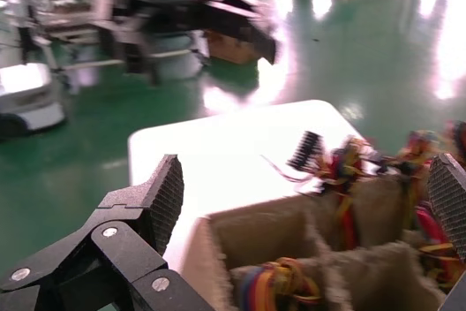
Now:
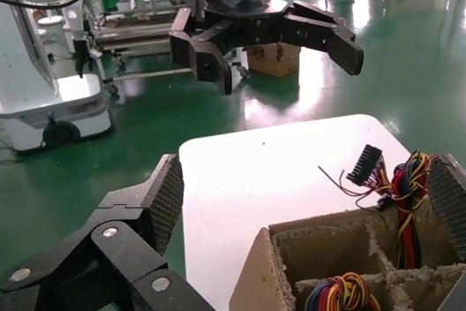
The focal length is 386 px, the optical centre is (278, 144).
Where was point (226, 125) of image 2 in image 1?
[184, 113]
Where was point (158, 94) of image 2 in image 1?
[113, 84]
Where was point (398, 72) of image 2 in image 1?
[357, 58]
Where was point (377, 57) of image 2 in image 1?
[336, 43]
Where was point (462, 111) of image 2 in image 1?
[419, 95]
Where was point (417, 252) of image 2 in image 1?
[356, 234]
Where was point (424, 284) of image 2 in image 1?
[359, 265]
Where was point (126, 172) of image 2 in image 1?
[83, 166]
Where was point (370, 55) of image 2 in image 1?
[330, 40]
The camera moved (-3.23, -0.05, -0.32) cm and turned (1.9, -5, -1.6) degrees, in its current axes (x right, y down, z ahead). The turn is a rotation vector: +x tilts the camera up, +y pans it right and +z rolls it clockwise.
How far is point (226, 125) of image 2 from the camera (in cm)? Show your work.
Same point in image 1: (184, 113)
Lens distortion: small
Without the rotation = (184, 113) rotated by (-1.9, 5, 1.6) degrees = (220, 124)
Disparity in x = 220 - 226 = -6 px, too small to triangulate
Depth ≈ 265.4 cm
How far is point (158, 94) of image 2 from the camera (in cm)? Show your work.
Same point in image 1: (113, 84)
Lens distortion: small
Without the rotation = (113, 84) rotated by (-1.9, 5, 1.6) degrees = (154, 95)
Disparity in x = 154 - 158 = -4 px, too small to triangulate
Depth ≈ 307.0 cm
